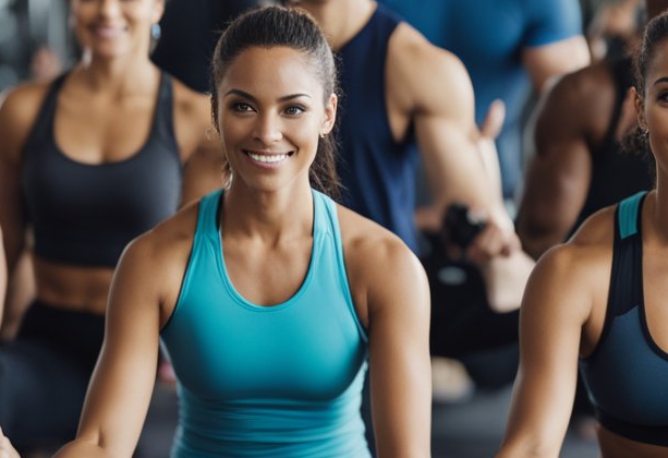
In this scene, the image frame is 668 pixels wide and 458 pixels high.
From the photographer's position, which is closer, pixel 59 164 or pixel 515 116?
pixel 59 164

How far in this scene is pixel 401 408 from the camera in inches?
81.8

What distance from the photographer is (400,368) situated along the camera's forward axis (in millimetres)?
2096

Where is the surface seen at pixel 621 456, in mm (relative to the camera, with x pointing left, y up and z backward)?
(-389, -308, -2067)

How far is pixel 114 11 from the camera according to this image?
307cm

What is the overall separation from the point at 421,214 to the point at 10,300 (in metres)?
0.93

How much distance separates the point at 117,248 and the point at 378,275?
989mm

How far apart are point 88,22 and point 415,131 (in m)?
0.69

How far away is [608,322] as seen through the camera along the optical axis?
2013mm

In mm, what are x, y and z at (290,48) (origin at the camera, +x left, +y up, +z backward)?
(61, 254, -2166)

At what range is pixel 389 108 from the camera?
306 centimetres

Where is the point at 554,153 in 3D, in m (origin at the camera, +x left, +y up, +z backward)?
(-0.43, 0.15, -2.99)

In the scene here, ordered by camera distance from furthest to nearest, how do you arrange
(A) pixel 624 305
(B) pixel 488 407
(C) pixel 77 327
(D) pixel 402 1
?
(B) pixel 488 407, (D) pixel 402 1, (C) pixel 77 327, (A) pixel 624 305

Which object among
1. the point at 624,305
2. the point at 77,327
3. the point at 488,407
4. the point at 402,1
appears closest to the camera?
the point at 624,305

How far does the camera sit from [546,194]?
9.86ft

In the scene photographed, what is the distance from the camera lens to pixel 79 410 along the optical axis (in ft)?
9.14

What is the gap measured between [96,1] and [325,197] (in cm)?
102

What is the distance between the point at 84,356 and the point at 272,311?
0.85 metres

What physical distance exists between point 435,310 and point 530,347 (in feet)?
4.16

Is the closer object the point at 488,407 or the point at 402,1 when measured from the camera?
the point at 402,1

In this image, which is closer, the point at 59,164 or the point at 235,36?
the point at 235,36

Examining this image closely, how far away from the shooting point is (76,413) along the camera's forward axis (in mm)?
2790

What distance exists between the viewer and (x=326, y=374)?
7.14ft
